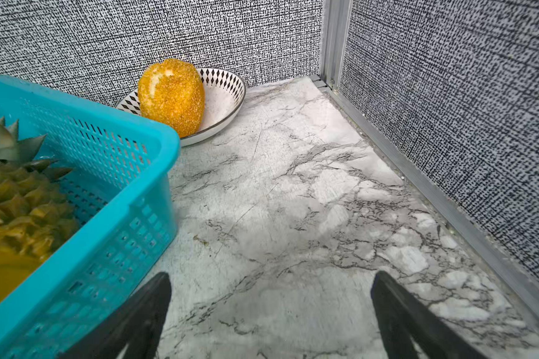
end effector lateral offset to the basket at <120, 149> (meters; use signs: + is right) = -0.143
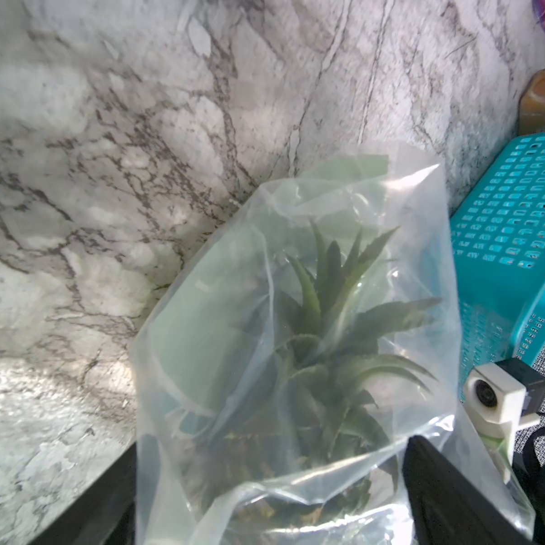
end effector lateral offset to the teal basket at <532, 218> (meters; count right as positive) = 0.216
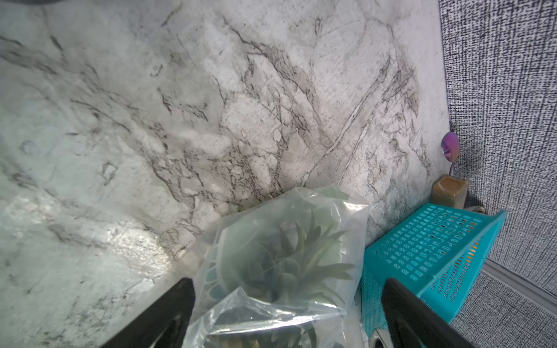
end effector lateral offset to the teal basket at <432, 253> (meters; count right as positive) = 0.222
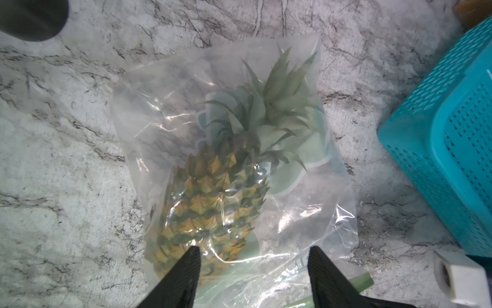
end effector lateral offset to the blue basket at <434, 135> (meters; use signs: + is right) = 0.158
